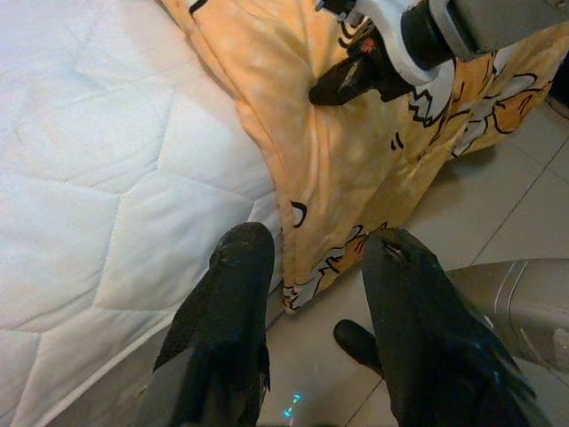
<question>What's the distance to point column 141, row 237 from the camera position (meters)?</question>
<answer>0.281 meters</answer>
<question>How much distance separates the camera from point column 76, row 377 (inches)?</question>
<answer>10.7 inches</answer>
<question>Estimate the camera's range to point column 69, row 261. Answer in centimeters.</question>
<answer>26.1 centimeters</answer>
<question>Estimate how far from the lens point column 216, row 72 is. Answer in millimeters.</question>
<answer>312 millimeters</answer>
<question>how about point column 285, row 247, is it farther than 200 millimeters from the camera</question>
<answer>yes</answer>
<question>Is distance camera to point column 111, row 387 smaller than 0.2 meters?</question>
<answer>no</answer>
